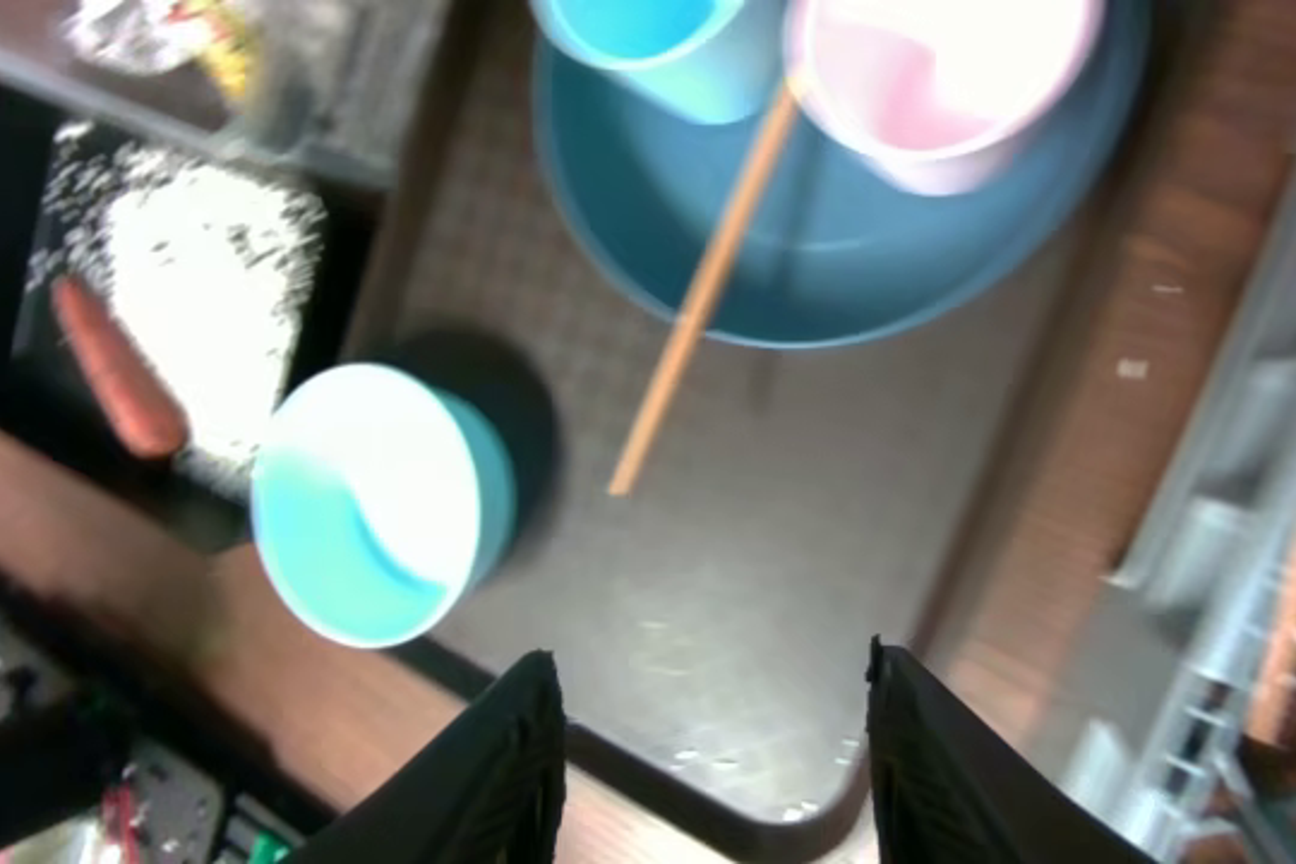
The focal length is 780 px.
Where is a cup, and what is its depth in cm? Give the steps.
Position in the image: (927, 75)
Opposite edges: (800, 97), (1059, 97)
Size in the image = 1059 - 800 = 259 px
Real size ≈ 6.8 cm
Distance from the camera = focal length × real size / size in the image = 780 × 6.8 / 259 = 20.5 cm
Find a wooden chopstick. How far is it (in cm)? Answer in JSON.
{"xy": [714, 272], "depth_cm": 27.9}
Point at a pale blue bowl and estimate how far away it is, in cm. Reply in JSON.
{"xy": [361, 596], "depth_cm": 35.9}
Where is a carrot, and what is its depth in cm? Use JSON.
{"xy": [147, 418], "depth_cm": 40.9}
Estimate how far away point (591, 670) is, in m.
0.346
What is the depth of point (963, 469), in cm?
29.2
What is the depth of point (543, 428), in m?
0.351
